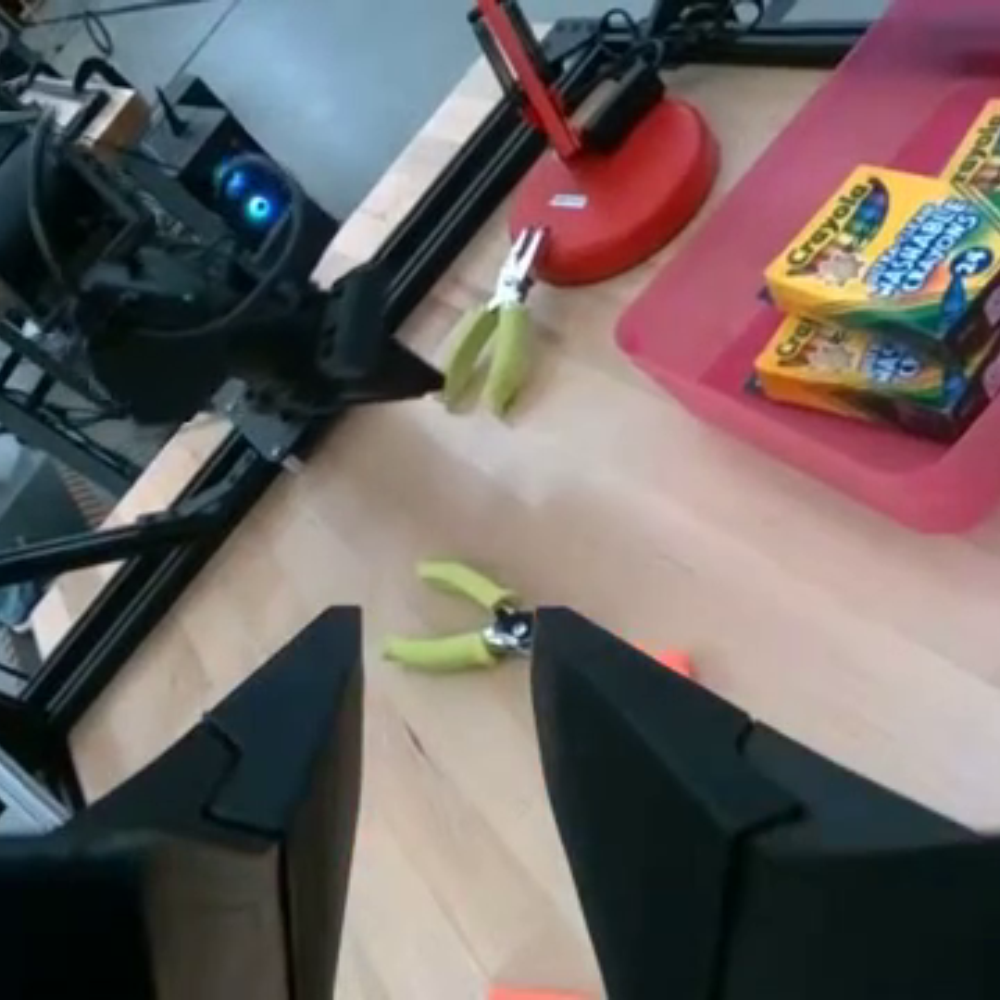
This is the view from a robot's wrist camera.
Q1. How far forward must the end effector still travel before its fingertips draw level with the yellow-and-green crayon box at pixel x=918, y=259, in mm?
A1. 309mm.

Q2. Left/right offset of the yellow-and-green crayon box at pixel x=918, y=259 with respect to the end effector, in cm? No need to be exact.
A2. Right 23cm.

